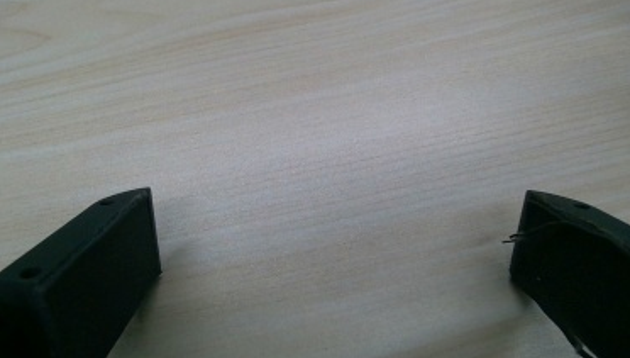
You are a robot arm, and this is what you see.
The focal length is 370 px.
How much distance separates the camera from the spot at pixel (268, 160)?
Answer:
11.5 centimetres
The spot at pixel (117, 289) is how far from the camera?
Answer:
7.0 centimetres
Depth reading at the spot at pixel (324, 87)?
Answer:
12.8 centimetres
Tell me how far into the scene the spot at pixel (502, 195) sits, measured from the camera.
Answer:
11.2 centimetres
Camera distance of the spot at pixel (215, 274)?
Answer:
9.9 centimetres
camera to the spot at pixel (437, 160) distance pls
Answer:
11.6 centimetres
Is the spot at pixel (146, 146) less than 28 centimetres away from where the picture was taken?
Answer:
Yes
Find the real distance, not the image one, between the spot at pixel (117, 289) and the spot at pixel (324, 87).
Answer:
8.9 centimetres
